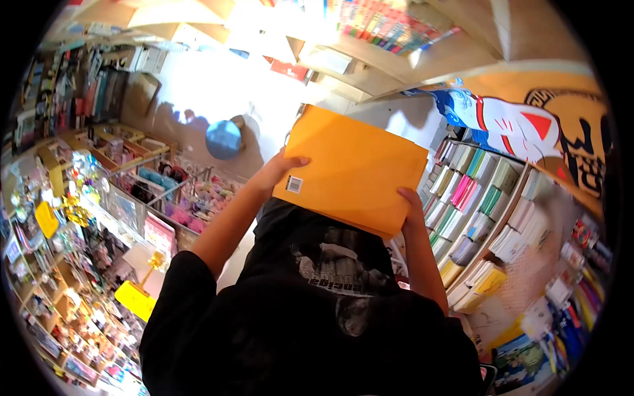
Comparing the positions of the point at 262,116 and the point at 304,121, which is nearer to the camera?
the point at 304,121

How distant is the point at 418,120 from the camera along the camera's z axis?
4.089 ft

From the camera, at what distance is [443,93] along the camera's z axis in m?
0.70

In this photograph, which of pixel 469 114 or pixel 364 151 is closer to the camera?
pixel 364 151

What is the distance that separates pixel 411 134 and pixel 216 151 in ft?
4.60

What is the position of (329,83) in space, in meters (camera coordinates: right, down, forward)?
(0.134, -0.760, 1.163)

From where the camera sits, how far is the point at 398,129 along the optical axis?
4.270 ft

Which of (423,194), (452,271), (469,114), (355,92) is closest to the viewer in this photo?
(469,114)

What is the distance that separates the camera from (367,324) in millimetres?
204

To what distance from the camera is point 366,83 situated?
0.78 metres

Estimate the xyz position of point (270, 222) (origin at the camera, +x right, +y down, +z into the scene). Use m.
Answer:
(-0.103, 0.060, 0.543)

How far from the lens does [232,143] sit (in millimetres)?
1230

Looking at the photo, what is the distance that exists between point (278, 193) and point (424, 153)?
33.5 centimetres

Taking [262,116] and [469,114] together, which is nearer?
[469,114]

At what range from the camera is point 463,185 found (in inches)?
38.20

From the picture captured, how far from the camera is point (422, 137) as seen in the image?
1.31 metres

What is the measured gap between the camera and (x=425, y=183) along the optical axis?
4.901 ft

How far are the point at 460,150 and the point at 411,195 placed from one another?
3.756ft

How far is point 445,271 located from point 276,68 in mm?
1522

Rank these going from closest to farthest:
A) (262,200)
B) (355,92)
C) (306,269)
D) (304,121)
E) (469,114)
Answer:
(306,269) < (304,121) < (262,200) < (469,114) < (355,92)

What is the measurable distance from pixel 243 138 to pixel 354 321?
57.46 inches

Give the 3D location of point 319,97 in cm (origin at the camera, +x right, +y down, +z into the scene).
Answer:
(7.5, -69.7, 124.6)

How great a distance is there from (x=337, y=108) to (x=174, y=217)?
120.3cm
